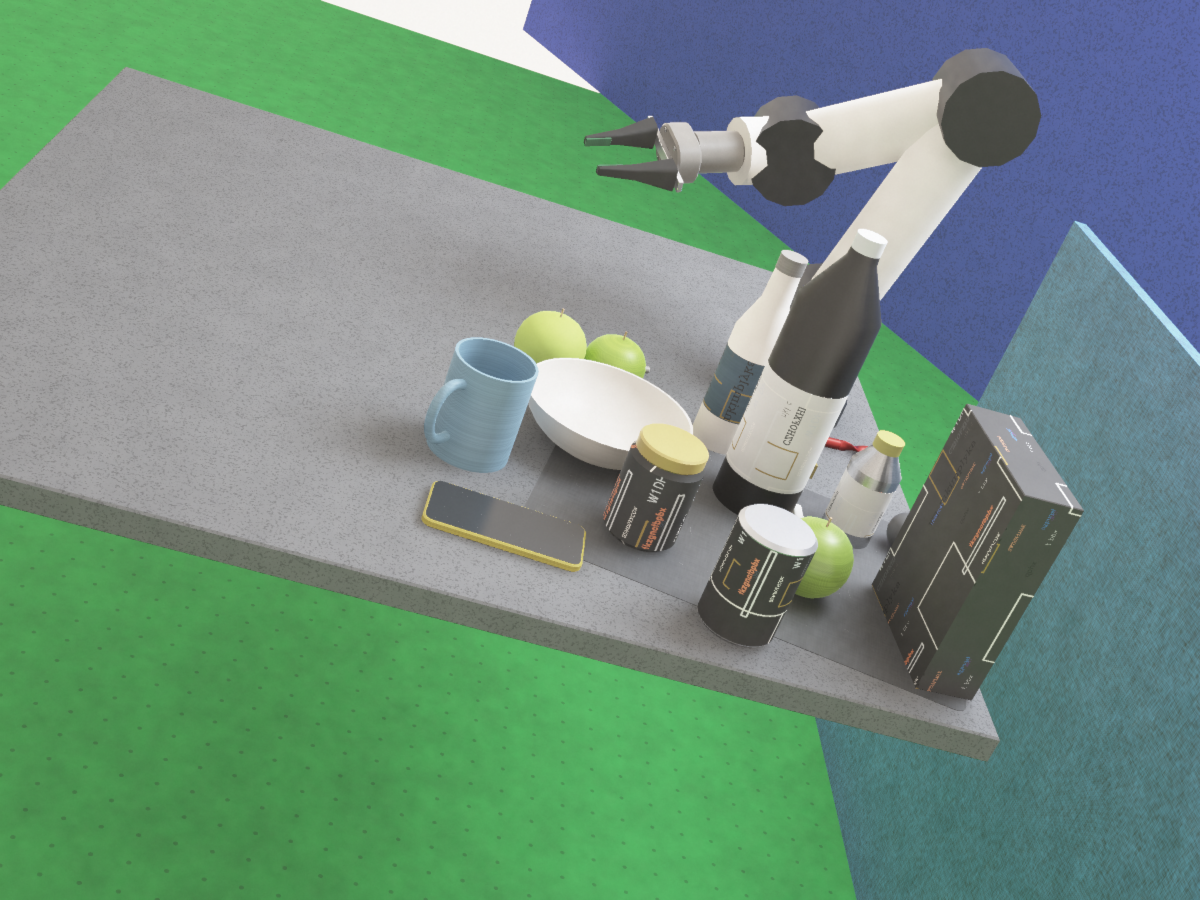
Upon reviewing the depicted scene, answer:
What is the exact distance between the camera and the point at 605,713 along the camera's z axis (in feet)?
7.89

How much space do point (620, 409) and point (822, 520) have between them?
0.29m

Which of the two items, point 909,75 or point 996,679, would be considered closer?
point 996,679

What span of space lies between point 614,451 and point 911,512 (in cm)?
29.5

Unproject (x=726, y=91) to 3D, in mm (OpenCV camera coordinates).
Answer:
(448, -1270, 5107)

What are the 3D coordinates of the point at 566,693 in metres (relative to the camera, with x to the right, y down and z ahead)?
(-0.056, 0.408, 2.414)

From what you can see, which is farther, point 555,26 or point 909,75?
point 555,26

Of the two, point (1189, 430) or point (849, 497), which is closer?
point (849, 497)

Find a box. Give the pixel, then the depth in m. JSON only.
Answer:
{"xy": [973, 551], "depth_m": 1.272}

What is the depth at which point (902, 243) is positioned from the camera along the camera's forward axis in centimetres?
162.1

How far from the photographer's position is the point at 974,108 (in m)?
1.53

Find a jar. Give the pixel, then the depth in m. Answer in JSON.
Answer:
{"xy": [656, 487], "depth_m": 1.319}

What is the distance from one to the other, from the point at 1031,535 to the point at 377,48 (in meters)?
4.44

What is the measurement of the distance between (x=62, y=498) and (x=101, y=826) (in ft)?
2.85

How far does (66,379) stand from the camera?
1.28 m

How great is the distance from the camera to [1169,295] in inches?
146.08

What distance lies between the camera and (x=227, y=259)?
159.3 cm

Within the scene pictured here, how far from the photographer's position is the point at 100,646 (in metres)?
2.14

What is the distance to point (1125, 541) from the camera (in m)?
1.77
